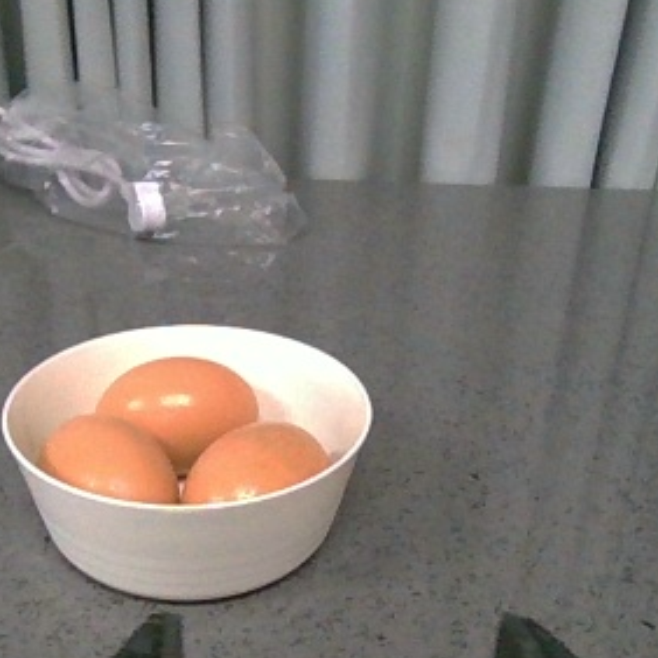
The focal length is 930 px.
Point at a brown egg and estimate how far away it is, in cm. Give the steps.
Pixel: (101, 456)
Edge pixels: (47, 440), (173, 472)
Span in the image = √((173 - 47)² + (472 - 440)²) = 130 px
Actual span ≈ 4.3 cm
Distance from the camera = focal length × actual span / span in the image = 930 × 4.3 / 130 = 30.8 cm
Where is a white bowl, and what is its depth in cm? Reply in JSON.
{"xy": [190, 551], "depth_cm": 27.0}
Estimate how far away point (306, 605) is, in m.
0.29
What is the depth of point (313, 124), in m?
0.71
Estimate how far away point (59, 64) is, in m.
0.69
